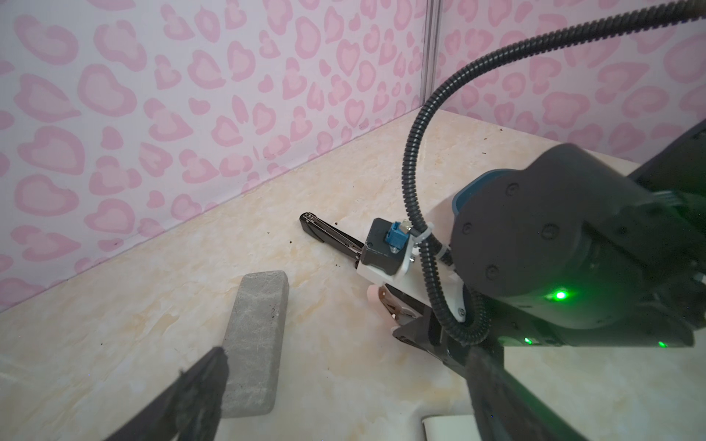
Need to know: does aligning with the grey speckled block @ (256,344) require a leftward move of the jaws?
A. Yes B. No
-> A
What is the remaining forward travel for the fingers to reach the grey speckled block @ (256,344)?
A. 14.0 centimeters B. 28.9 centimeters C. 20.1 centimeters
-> A
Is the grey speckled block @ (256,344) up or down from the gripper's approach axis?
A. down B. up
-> A
